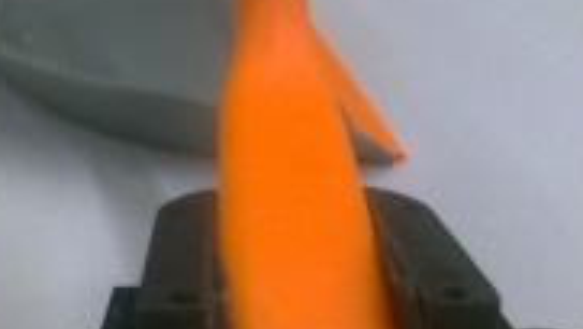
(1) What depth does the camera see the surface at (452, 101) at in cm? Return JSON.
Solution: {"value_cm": 27.2}
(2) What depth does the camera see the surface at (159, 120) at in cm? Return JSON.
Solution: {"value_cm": 20.5}
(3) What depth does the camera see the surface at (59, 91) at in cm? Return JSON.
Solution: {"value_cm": 20.1}
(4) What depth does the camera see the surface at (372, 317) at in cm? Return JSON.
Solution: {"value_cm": 8.5}
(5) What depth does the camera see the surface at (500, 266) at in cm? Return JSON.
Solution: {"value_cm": 20.5}
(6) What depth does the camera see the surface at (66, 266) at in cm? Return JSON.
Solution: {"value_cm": 17.5}
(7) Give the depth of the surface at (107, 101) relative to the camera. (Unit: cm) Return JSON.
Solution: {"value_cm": 19.9}
